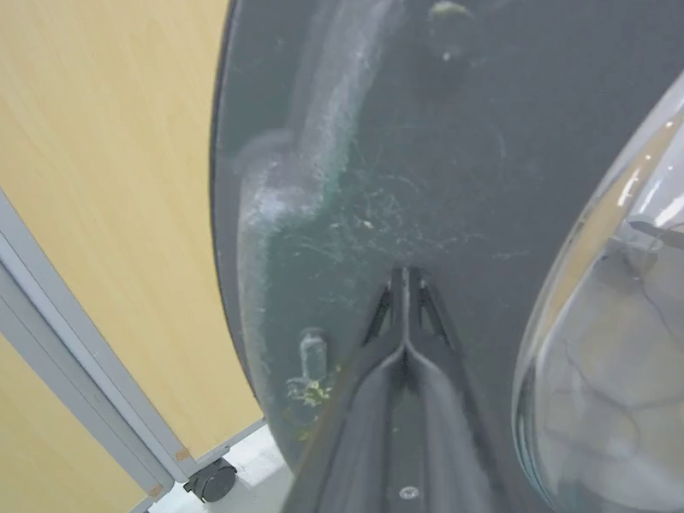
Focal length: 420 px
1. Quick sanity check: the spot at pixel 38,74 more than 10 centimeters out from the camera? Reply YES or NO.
YES.
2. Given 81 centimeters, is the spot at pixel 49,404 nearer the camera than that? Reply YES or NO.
YES.
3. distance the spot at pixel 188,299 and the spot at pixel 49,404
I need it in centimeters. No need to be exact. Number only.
15
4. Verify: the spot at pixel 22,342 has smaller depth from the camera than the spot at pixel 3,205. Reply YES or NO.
NO.
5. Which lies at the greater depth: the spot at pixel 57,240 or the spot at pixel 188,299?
spot at pixel 188,299
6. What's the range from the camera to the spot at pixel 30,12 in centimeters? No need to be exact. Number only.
27
